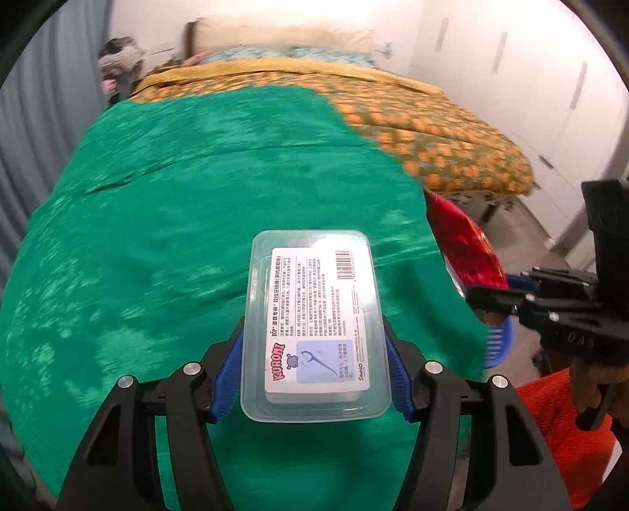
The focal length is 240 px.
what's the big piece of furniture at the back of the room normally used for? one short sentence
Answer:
It's a bed, used for sleeping on.
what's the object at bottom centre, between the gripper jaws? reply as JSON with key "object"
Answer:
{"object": "clear plastic box with a white label"}
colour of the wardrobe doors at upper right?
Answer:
white
Where along the depth axis is the packet at (x=464, y=244), counting from the camera?
Answer:
0.153 metres
What's the camera's distance to the orange-patterned quilt at (x=432, y=130)?
Answer:
0.593 metres
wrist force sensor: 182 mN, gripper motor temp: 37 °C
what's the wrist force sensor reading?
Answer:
182 mN
